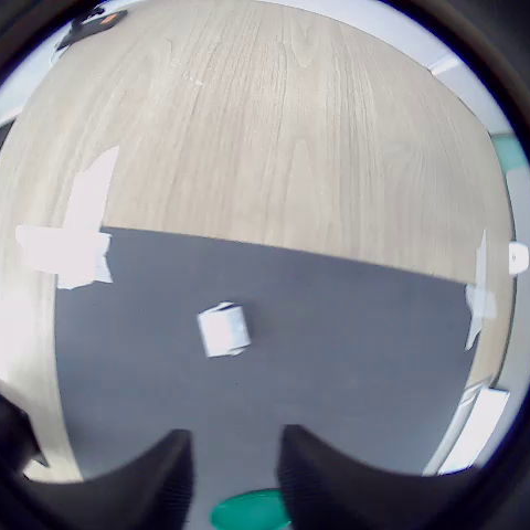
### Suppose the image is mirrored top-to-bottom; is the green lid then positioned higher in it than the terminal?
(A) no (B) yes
(B) yes

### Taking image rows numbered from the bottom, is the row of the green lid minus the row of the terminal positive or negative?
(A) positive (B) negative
(B) negative

